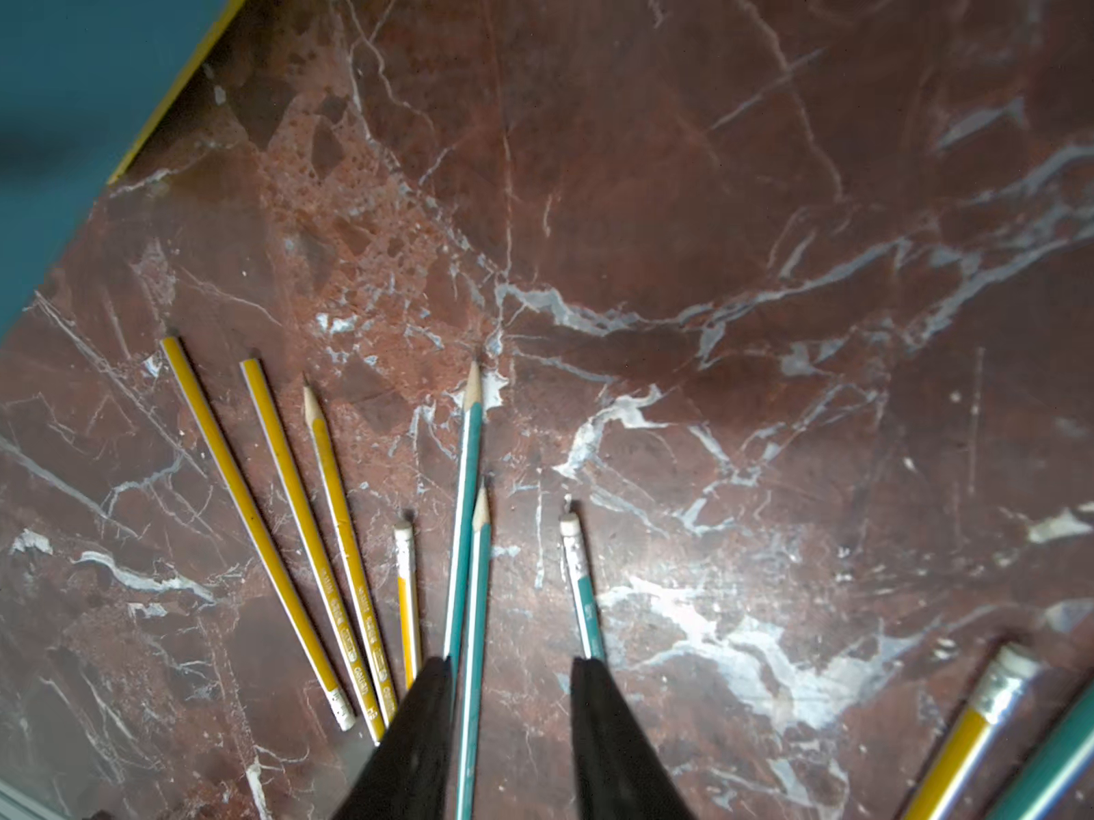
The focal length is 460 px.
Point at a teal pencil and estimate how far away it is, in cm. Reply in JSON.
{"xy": [481, 502], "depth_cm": 16.6}
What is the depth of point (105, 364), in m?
0.236
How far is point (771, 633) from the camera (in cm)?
14.4
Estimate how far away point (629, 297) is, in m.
0.139
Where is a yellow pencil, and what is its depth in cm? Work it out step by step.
Location: (190, 385)
Endpoints: (167, 337), (349, 728)
Span in the image = √((349 − 167)² + (728 − 337)²) = 431 px
Actual span ≈ 18.9 cm
Distance = focal length × actual span ÷ span in the image = 460 × 18.9 ÷ 431 = 20.2 cm
